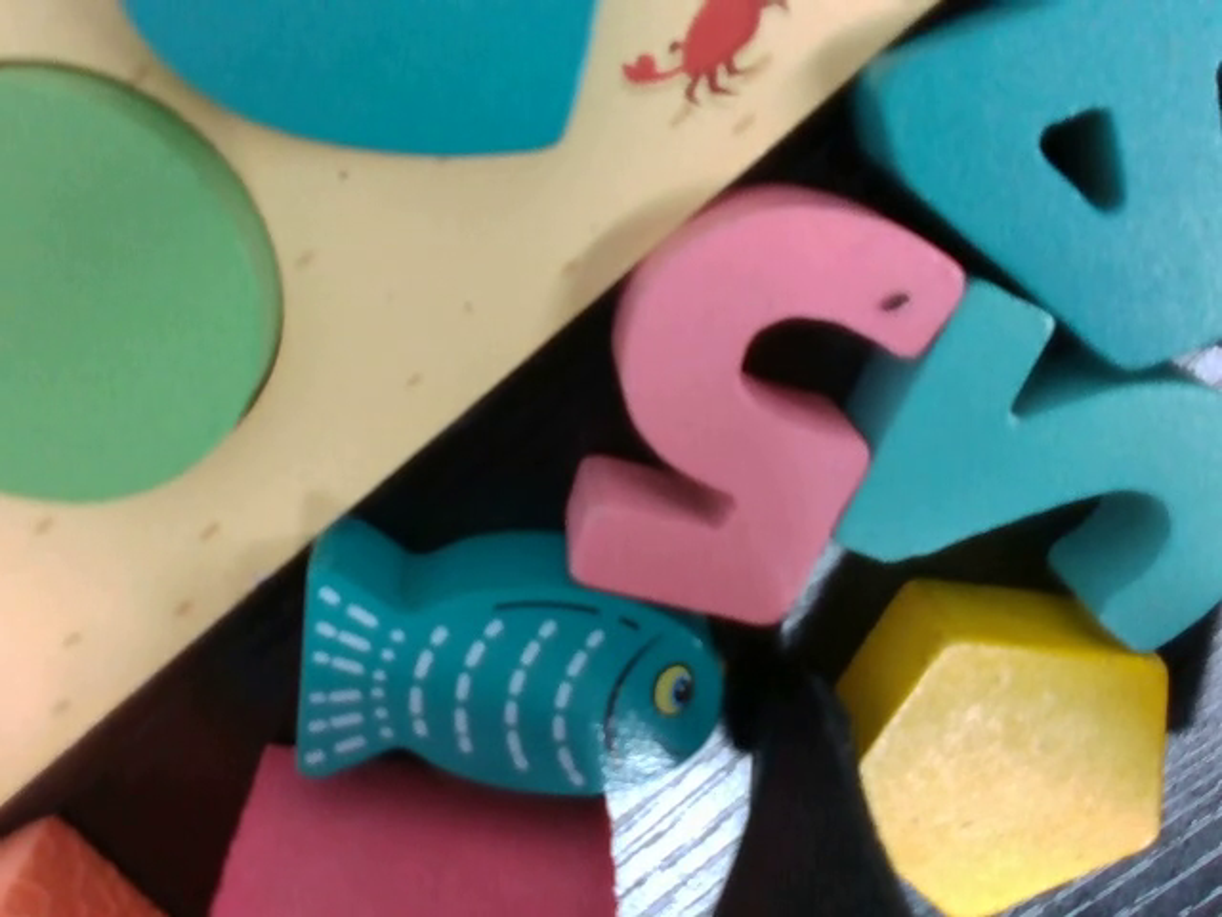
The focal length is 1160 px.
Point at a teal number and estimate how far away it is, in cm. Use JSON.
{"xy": [1068, 285], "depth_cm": 9.7}
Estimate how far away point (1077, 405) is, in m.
0.100
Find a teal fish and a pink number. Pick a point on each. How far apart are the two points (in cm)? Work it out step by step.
Teal fish: at (506, 677), depth ≈ 10.6 cm
Pink number: at (755, 409), depth ≈ 9.9 cm
Gap across the image ≈ 3.3 cm
Depth gap = 10.6 − 9.9 = 0.7 cm
Total distance = √(gap across the image² + depth gap²) = √(3.3² + 0.7²) = 3.4 cm
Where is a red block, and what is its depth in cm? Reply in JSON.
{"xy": [401, 853], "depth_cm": 11.0}
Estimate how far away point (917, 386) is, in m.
0.099
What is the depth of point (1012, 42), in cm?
8.9
